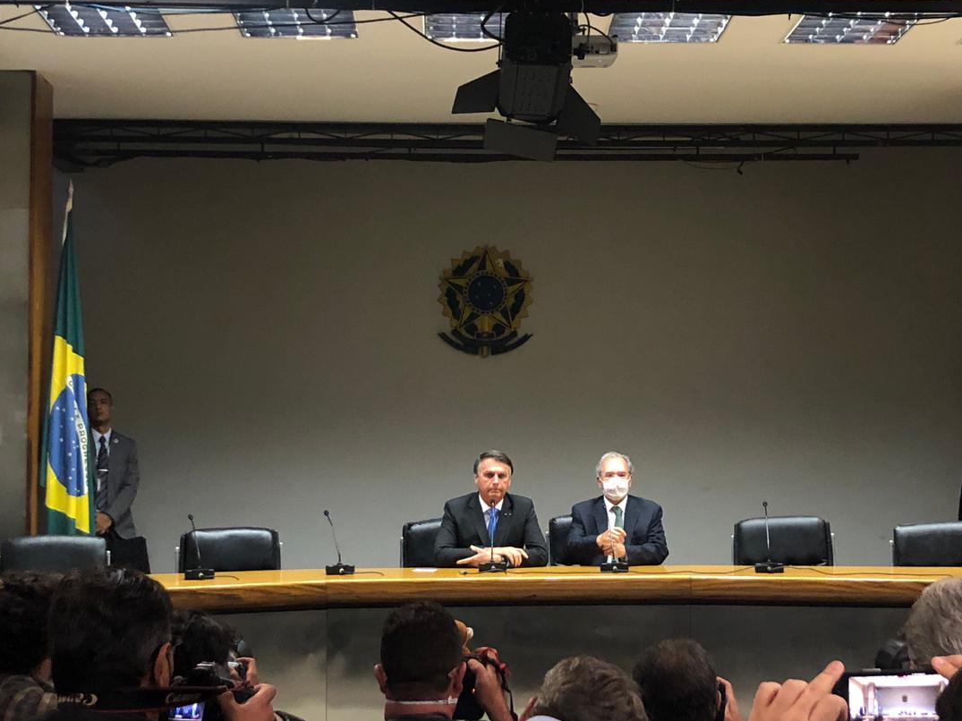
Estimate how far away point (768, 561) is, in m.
5.23
